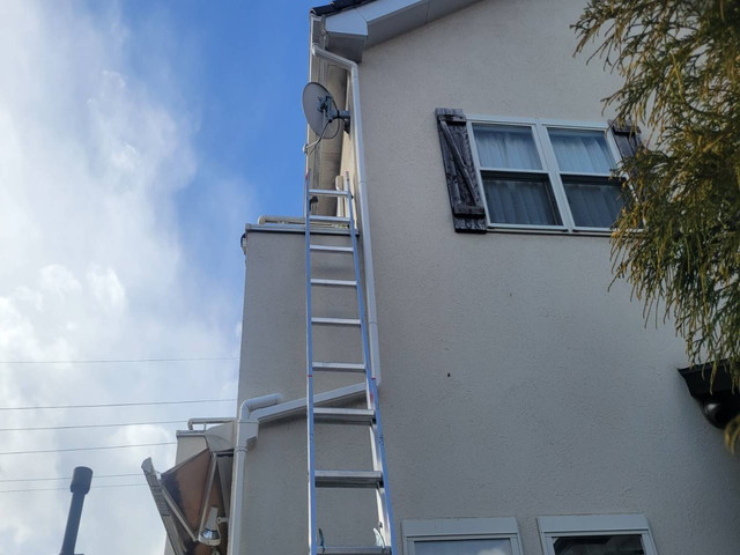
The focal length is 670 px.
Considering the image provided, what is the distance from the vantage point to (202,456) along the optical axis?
157 inches

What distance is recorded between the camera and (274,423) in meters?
3.96

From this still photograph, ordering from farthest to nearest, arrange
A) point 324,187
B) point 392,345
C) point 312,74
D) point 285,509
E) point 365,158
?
point 324,187
point 312,74
point 365,158
point 392,345
point 285,509

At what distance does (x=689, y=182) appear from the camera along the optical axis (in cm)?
283

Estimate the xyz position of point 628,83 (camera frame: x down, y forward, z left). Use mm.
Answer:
(-900, 3127, -1201)

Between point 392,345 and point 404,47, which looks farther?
point 404,47

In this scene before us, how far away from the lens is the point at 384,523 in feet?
9.91

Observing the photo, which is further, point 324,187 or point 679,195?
point 324,187

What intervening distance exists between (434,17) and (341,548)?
524cm

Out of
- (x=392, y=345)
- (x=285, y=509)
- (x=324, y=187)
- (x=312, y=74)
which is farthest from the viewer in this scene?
(x=324, y=187)

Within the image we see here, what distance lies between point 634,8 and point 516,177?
2.59 meters

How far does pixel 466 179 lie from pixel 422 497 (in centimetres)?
254

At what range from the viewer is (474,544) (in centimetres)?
367

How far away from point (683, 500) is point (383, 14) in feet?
15.2

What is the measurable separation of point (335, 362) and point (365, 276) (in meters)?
0.65

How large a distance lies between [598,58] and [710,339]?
14.0 ft

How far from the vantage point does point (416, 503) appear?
3758 mm

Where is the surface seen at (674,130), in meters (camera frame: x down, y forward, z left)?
(-0.64, 2.94, -1.33)

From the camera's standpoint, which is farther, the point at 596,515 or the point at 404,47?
the point at 404,47

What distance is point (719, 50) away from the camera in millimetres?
2770

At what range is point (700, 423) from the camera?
4.23 meters

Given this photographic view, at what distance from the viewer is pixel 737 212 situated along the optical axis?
275cm

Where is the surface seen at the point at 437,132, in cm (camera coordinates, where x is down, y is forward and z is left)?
(-121, 562, -56)
